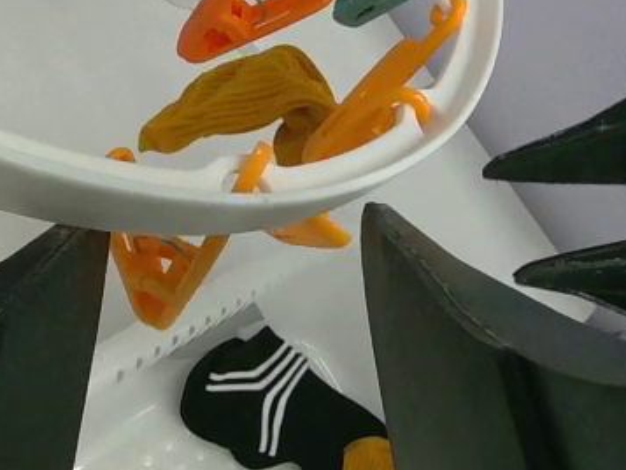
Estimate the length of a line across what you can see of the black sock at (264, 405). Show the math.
Actual size ≈ 13.3 cm
Opposite edges: (202, 358), (342, 464)
Size in the image = sqrt((342 - 202)^2 + (464 - 358)^2) = 176 px
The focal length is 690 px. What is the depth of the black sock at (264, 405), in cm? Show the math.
Depth = focal length * actual size / size in the image = 690 * 13.3 / 176 = 52.1 cm
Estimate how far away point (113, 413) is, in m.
0.45
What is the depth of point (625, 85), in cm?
74.0
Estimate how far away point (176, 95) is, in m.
0.63
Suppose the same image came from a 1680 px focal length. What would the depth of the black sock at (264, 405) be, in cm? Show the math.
Depth = focal length * actual size / size in the image = 1680 * 13.3 / 176 = 127.0 cm
